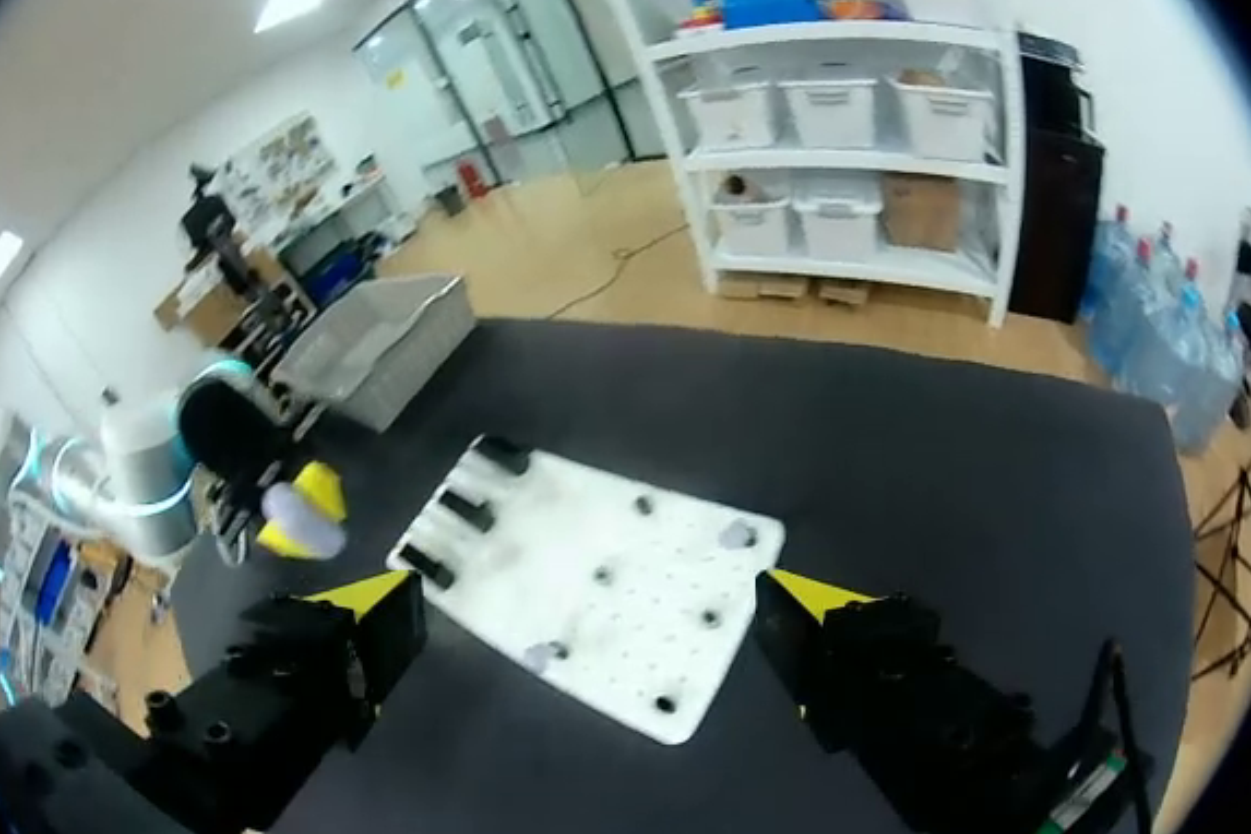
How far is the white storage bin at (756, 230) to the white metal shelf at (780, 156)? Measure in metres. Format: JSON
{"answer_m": 0.327}
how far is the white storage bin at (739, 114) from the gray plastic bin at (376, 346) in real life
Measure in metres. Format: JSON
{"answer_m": 1.253}
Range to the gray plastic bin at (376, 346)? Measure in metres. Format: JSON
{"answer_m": 0.713}
